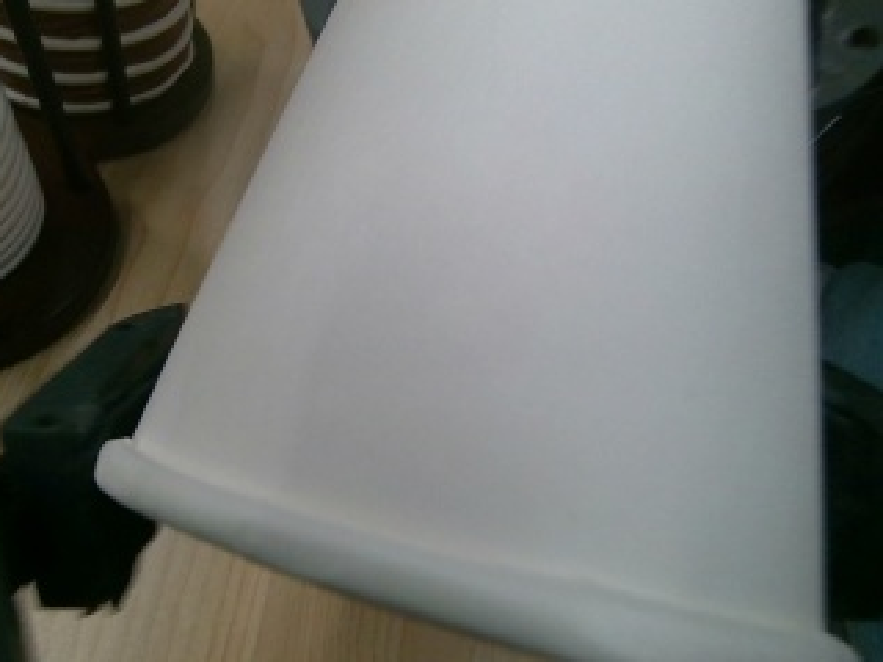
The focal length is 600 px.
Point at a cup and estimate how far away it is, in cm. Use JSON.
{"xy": [528, 307], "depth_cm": 6.4}
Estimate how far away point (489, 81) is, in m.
0.073
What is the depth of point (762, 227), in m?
0.067
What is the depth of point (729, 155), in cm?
6.8
